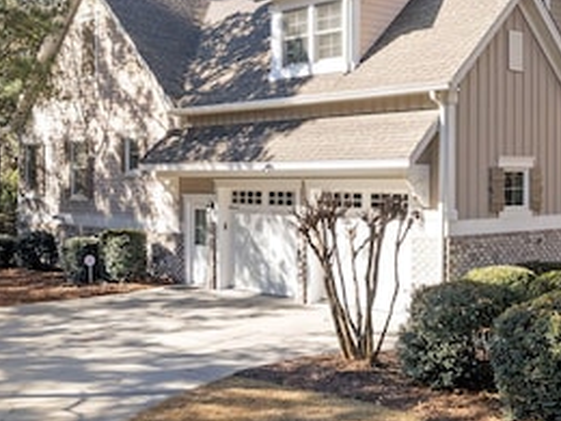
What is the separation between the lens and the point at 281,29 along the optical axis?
52.0ft

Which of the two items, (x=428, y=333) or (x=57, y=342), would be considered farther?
(x=57, y=342)

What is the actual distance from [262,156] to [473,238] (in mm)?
4139

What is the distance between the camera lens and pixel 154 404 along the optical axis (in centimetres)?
801

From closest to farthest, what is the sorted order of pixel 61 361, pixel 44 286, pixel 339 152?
pixel 61 361 < pixel 339 152 < pixel 44 286

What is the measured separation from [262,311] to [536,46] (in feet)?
24.1

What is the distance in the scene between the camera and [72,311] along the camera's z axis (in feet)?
45.6

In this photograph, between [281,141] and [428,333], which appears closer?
[428,333]

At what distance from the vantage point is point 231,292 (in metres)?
15.6

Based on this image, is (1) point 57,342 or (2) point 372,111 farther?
(2) point 372,111

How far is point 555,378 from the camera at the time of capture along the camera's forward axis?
6470 millimetres

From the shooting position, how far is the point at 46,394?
8512 millimetres

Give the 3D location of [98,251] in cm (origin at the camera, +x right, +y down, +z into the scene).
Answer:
(-415, 92, 1764)

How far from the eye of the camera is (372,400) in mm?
7950

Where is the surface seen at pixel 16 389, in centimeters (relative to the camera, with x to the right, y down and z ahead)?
(-293, 198, 871)

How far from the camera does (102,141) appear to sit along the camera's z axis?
19.2 m

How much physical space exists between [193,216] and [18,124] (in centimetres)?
757

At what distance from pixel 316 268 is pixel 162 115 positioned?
5772mm

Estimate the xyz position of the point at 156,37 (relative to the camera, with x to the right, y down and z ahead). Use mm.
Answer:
(-3021, -4237, 18589)

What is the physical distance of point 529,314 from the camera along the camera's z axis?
273 inches

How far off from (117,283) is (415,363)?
33.3ft

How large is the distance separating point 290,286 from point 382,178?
2.99 metres

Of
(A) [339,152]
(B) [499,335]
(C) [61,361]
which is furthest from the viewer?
(A) [339,152]
